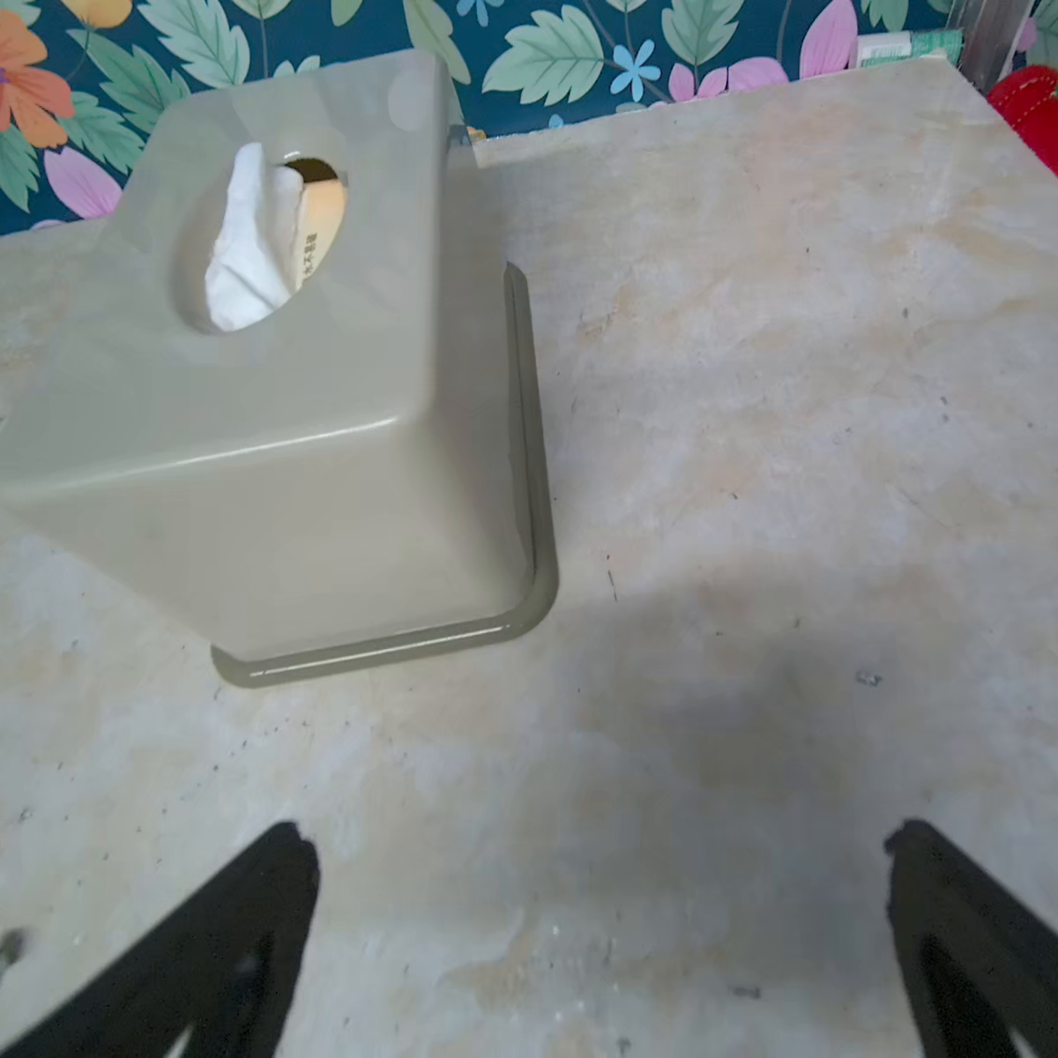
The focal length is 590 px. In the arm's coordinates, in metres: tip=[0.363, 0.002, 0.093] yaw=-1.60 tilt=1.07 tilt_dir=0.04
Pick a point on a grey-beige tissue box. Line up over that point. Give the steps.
Grey-beige tissue box: pixel (279, 395)
Where the gripper would land: (624, 907)
Error right in the picture ≈ -0.073 m
Error up in the picture ≈ 0.092 m
Picture right, in the arm's axes = (cos(yaw), sin(yaw)) = (cos(-1.60), sin(-1.60)) = (-0.029, -1.000)
Picture up, in the arm's axes = (-sin(yaw), cos(yaw)) = (1.000, -0.029)
Move = error right * picture right + error up * picture up = -0.073 * (-0.029, -1.000) + 0.092 * (1.000, -0.029) = (0.094, 0.070) m
Target = tip + move = (0.363, 0.002) + (0.094, 0.070) = (0.457, 0.072) m
Distance to move = sqrt(0.094^2 + 0.070^2) = 0.117 m
Lined up before the move (within 0.02 m)? 0.117 >= 0.02, so no
